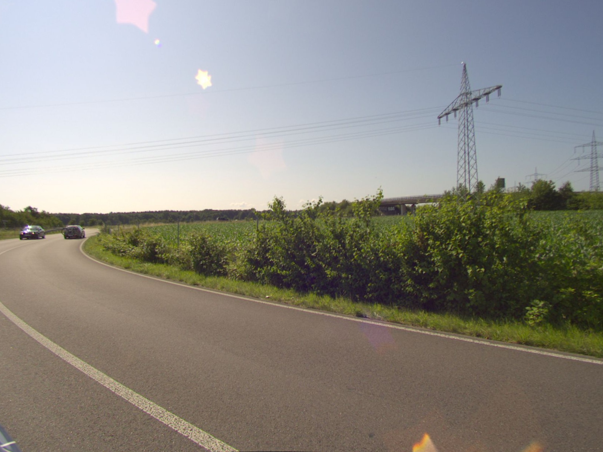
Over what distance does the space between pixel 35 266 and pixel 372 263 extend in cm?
1428

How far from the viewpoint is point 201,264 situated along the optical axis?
12.5 meters

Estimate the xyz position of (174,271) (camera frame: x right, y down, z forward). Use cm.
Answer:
(-470, 162, 1359)

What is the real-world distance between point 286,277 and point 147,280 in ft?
15.7

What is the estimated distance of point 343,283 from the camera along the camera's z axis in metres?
8.80

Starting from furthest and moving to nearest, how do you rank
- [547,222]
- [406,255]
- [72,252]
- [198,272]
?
[72,252] → [198,272] → [406,255] → [547,222]

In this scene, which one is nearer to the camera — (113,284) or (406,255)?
(406,255)

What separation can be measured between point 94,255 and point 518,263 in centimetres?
2008

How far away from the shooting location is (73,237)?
3835cm

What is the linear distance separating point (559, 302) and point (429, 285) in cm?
210

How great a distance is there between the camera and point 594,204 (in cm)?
8403

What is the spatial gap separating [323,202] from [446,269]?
3.64 metres

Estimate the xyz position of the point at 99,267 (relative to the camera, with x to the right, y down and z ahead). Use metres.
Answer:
(-8.43, 1.69, 15.15)

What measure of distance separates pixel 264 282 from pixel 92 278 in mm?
5901

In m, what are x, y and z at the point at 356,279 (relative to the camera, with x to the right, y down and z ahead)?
(1.21, 1.15, 8.46)

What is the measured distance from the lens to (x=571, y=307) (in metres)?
6.43

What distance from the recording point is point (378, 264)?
8.17m

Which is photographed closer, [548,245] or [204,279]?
[548,245]

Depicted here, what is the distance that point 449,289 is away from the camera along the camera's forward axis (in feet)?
24.8

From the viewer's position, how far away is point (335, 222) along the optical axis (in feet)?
29.5

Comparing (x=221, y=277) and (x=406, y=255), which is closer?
(x=406, y=255)

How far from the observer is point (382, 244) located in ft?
27.2

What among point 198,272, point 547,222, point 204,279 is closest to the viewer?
point 547,222
